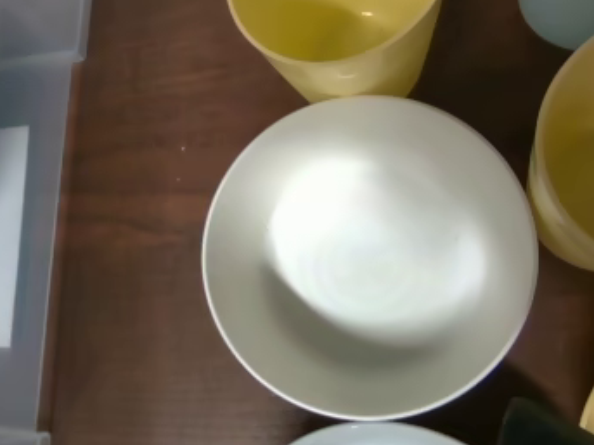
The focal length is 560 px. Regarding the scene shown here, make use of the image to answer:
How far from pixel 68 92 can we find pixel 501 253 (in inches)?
9.18

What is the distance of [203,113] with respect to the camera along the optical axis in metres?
0.28

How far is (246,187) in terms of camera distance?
23.3cm

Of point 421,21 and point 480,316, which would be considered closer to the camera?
point 421,21

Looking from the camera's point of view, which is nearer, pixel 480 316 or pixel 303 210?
pixel 480 316

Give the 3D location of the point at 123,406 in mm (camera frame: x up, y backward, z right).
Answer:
(-90, -265, -85)

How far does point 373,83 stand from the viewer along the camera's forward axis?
0.692 feet

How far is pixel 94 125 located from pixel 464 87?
18.7 centimetres

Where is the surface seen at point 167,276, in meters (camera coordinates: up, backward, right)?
(-0.027, -0.272, -0.065)

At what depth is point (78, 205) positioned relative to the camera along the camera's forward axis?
29.0 cm

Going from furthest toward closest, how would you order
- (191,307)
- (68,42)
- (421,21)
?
(68,42)
(191,307)
(421,21)

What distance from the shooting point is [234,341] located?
0.696ft

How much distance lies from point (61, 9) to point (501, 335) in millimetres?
278

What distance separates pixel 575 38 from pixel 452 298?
0.371 feet

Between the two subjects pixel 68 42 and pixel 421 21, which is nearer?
pixel 421 21

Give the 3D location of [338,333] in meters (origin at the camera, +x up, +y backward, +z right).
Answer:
(-0.048, -0.249, 0.017)

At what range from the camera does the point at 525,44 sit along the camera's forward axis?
0.841 feet

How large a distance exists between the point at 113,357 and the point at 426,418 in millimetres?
149

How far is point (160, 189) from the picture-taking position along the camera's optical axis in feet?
0.92

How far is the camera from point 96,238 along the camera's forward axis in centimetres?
28.4

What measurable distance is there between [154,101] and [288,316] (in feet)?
0.44

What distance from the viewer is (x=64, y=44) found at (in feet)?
0.99

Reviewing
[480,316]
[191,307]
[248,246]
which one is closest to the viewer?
[480,316]
